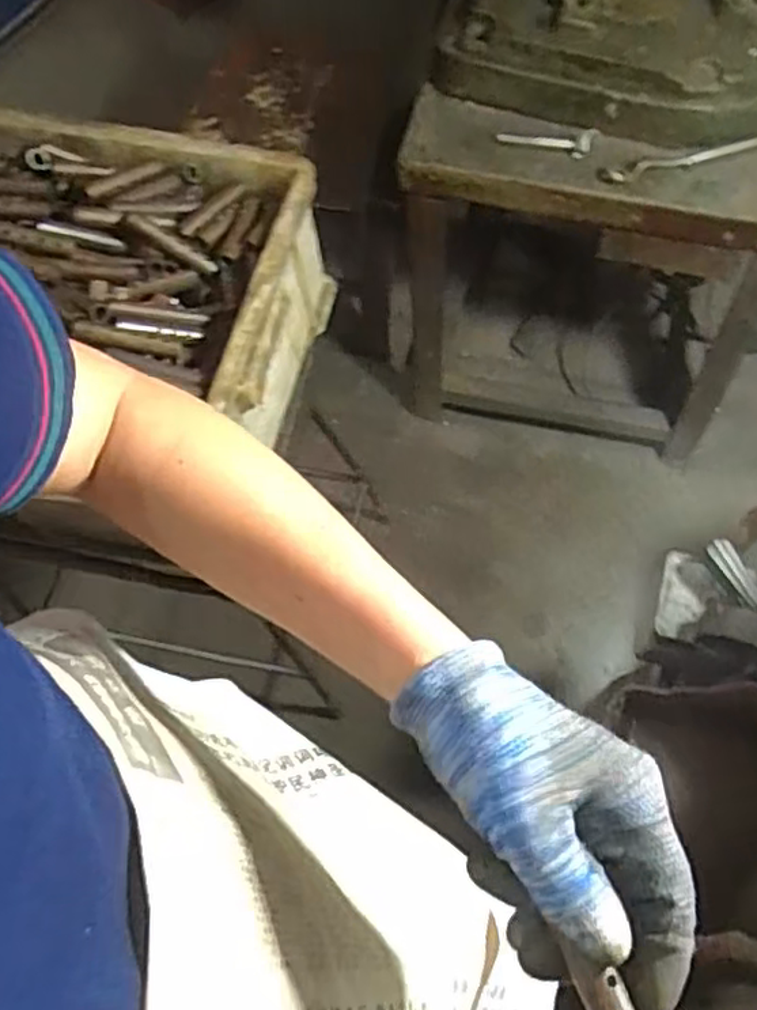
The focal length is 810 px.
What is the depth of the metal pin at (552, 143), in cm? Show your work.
Opposite edges: (494, 140), (595, 138)
True span ≈ 12.3 cm
Span in the image = √((595 − 494)² + (140 − 138)²) = 101 px
Distance = focal length × true span ÷ span in the image = 810 × 12.3 ÷ 101 = 98.6 cm
